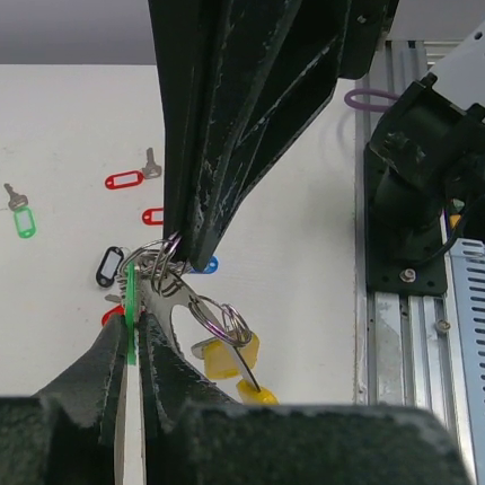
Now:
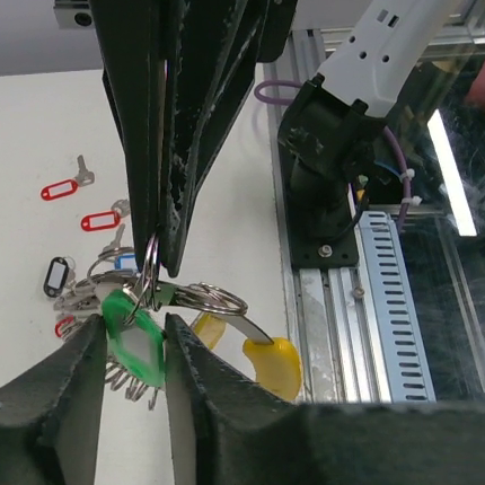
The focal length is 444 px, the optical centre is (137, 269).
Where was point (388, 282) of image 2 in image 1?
[480, 319]
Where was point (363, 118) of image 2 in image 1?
[480, 126]
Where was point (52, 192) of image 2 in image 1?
[116, 181]
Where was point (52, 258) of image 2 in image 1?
[108, 247]
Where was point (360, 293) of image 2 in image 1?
[445, 327]
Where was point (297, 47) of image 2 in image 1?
[395, 58]
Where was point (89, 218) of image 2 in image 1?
[151, 211]
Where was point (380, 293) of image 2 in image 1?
[469, 331]
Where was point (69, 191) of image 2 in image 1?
[134, 182]
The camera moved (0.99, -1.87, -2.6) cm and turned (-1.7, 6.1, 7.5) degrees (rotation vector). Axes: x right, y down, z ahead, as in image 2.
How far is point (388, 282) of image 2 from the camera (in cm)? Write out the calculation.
In image 1: (480, 319)
Lens distortion: too large to triangulate
Depth by eye ≈ 46.0 cm
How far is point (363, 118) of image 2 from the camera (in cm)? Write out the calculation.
In image 1: (480, 126)
Lens distortion: too large to triangulate
Depth by eye ≈ 37.2 cm
